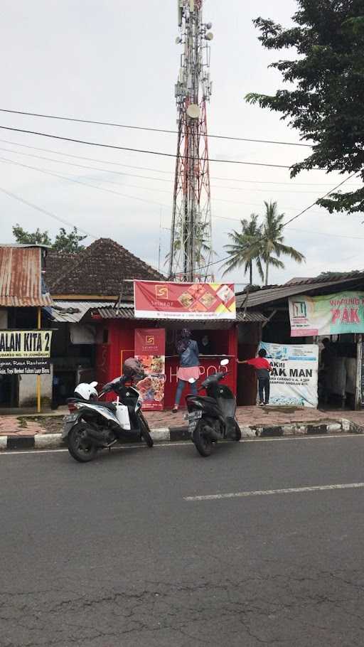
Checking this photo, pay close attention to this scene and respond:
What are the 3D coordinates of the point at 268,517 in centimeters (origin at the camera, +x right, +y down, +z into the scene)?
(82, 184, 503)

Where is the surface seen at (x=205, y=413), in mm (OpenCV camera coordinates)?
(351, 1324, 7777)

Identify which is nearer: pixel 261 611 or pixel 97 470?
pixel 261 611

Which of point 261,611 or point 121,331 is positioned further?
point 121,331

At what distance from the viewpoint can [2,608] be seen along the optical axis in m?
3.31

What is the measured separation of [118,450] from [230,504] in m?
3.06

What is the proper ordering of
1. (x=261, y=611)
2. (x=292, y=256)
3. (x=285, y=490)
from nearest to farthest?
(x=261, y=611) < (x=285, y=490) < (x=292, y=256)

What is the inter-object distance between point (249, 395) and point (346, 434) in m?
3.87

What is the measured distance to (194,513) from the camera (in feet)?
16.8

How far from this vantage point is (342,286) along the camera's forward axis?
13.0 metres

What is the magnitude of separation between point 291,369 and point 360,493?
691 centimetres

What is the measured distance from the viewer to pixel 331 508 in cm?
529

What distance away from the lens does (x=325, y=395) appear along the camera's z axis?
46.4ft

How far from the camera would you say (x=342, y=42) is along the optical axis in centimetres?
1282

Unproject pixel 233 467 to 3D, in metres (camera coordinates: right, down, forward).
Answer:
(0.68, 1.91, 6.99)

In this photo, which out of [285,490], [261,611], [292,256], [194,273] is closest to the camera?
[261,611]

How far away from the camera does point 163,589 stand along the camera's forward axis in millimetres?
3574

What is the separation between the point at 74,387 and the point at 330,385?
7100 mm

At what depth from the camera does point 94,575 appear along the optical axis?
12.3 ft

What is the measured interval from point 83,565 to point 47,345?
7.55 metres

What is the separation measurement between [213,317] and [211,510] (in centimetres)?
698

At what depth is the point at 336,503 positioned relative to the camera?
5.45m

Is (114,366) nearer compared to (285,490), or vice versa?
(285,490)
